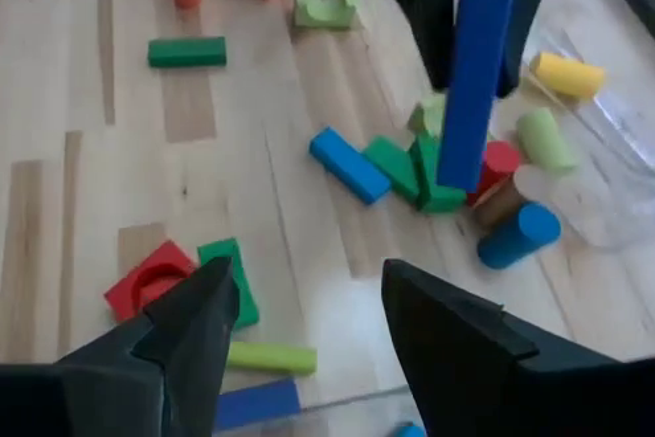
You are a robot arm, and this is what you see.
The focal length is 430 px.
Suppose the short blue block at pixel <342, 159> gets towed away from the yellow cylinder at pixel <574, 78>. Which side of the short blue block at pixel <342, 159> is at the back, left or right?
right

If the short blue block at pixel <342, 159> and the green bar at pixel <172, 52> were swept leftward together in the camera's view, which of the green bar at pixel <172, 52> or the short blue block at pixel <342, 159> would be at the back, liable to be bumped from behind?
the short blue block

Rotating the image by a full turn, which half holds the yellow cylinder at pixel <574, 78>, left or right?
right

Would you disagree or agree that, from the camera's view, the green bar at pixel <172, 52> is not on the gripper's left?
disagree

